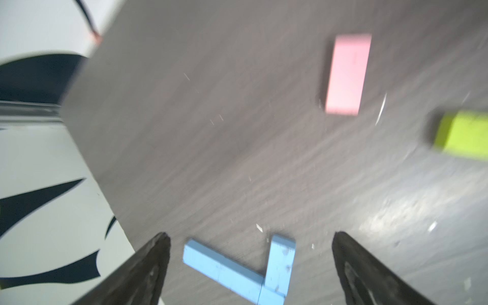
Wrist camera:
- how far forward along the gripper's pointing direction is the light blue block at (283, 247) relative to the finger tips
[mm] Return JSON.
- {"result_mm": 67}
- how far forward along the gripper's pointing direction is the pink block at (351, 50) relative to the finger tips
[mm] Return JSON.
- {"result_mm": 113}
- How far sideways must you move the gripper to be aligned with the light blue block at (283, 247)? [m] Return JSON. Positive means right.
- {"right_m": 0.042}
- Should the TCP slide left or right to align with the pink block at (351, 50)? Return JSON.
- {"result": "right"}
